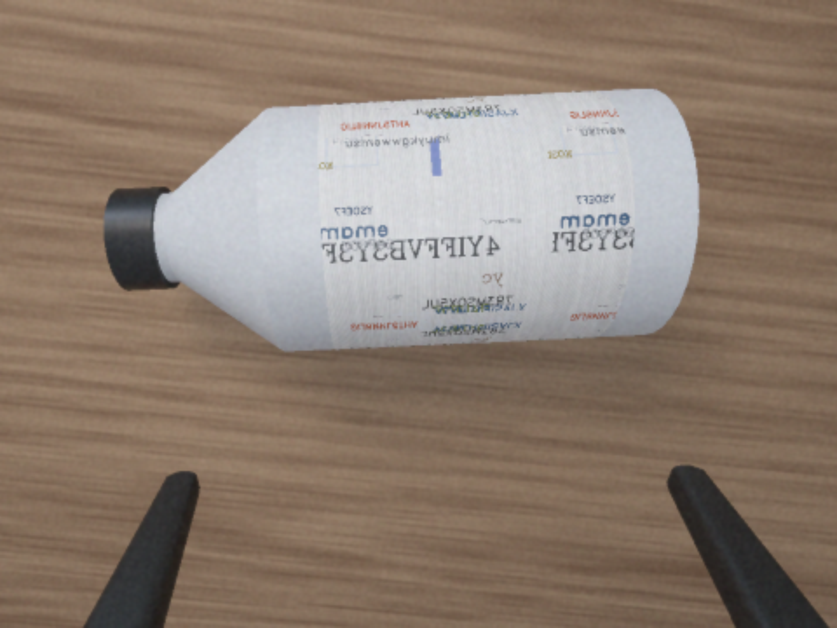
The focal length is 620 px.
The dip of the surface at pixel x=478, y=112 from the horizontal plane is 59°.
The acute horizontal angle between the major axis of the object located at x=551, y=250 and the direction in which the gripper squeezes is 2°.
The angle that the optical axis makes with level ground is 76°.
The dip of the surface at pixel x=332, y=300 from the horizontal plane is 25°.
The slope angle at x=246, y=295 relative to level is 44°.
